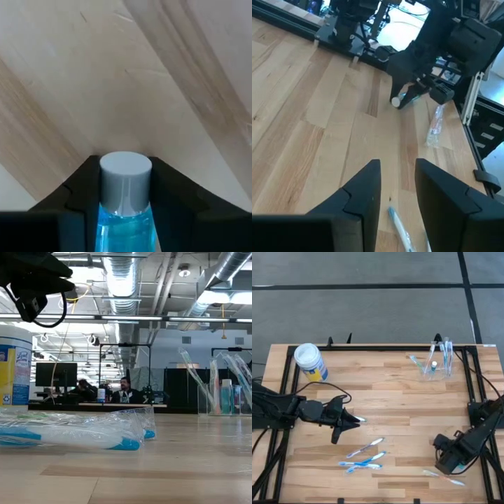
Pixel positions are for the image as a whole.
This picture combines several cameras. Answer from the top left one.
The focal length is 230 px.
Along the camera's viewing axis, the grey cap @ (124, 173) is 3 inches out.
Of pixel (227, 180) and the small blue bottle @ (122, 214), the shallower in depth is the small blue bottle @ (122, 214).
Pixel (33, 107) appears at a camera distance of 4 inches.
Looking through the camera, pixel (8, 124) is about 4 inches away.
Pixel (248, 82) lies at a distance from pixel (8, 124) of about 4 inches.
